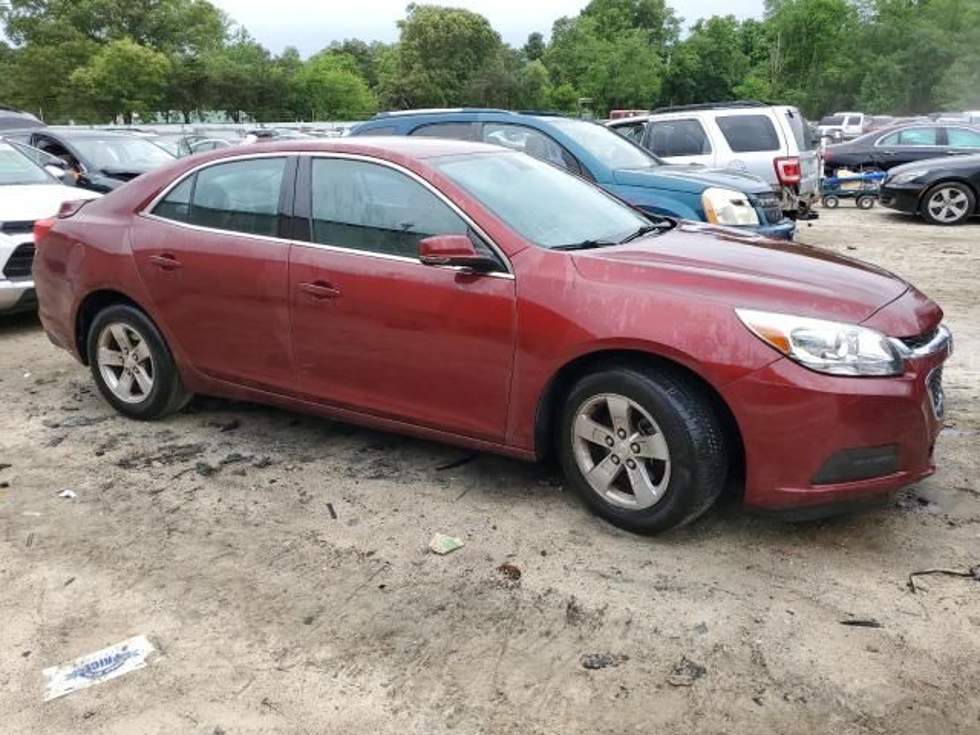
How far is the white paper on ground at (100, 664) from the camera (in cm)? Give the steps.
Endpoints: (44, 687), (155, 646)
Real span ≈ 38.9 cm
Span in pixels = √((155 - 44)² + (687 - 646)²) = 118 px
Focal length ≈ 850 px
Depth = focal length × real span / span in pixels = 850 × 38.9 / 118 = 280.2 cm
